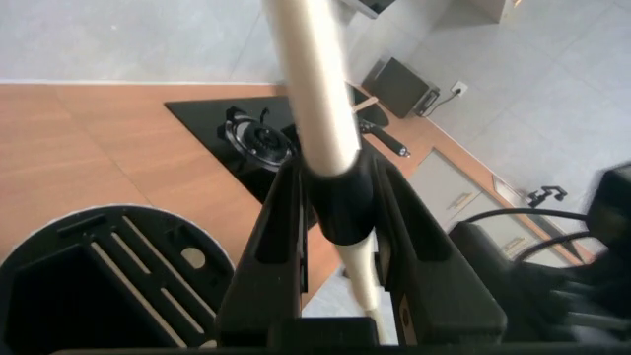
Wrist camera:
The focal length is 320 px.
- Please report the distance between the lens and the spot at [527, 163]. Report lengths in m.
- 1.870 m or so.
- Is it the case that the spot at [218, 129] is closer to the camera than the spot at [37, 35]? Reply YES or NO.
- NO.
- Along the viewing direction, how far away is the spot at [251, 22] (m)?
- It's about 0.828 m away.
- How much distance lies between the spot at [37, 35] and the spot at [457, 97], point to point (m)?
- Looks like 2.042 m.
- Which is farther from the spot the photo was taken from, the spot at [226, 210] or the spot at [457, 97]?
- The spot at [457, 97] is more distant.
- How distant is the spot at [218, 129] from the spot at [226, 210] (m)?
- Around 0.235 m, point to point.
